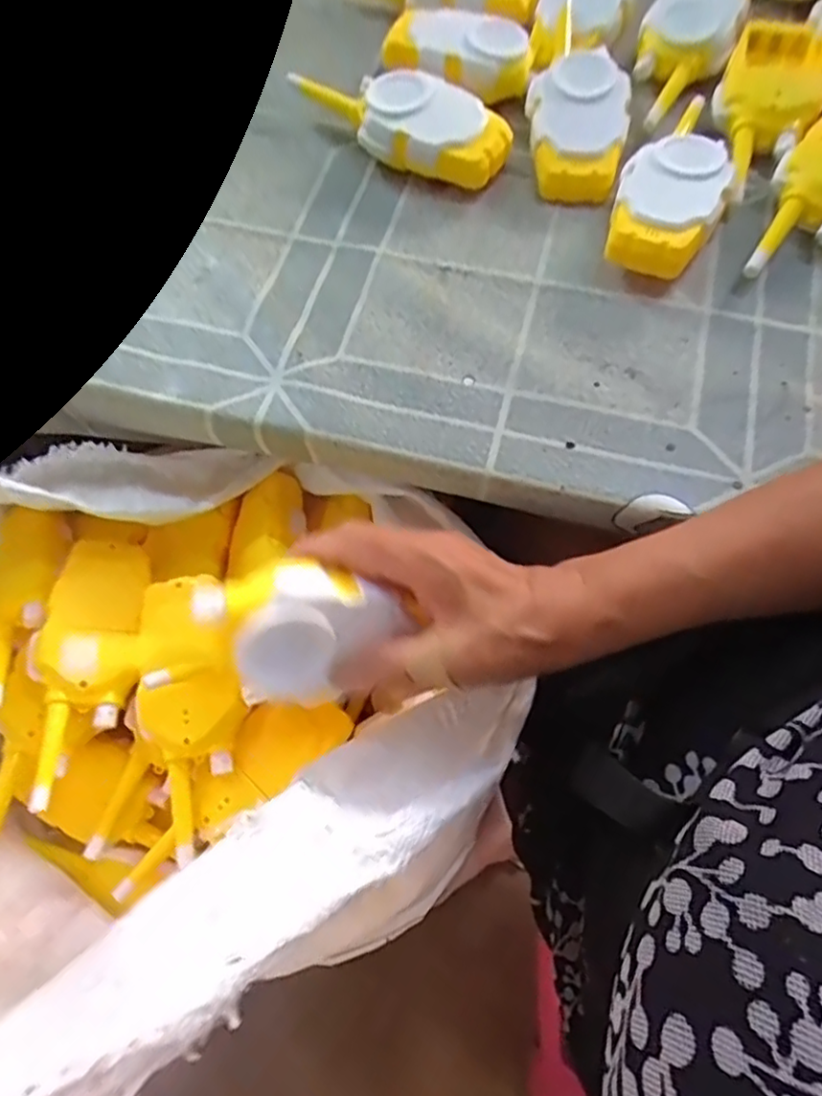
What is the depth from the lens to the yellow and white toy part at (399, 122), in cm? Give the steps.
Edges: (286, 79), (509, 153)
Physical span across the view ≈ 16.1 cm
Span in pixels = √((509 - 286)² + (153 - 79)²) = 235 px
Focal length ≈ 630 px
Distance = focal length × physical span / span in pixels = 630 × 16.1 / 235 = 43.2 cm
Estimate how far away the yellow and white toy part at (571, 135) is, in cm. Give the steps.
Edges: (578, 49), (578, 204)
Physical span across the view ≈ 10.4 cm
Span in pixels = 204 - 49 = 155 px
Distance = focal length × physical span / span in pixels = 630 × 10.4 / 155 = 42.3 cm
